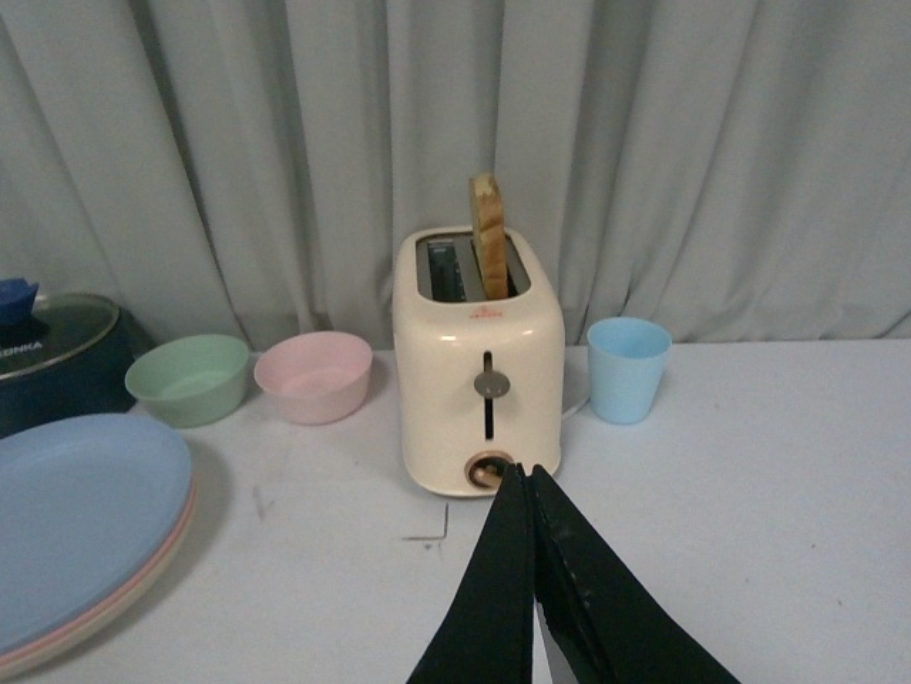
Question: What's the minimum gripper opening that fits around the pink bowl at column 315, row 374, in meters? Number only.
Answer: 0.117

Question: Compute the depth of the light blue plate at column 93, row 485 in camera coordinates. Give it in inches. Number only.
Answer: 18.9

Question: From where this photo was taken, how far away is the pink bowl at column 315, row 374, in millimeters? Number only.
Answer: 621

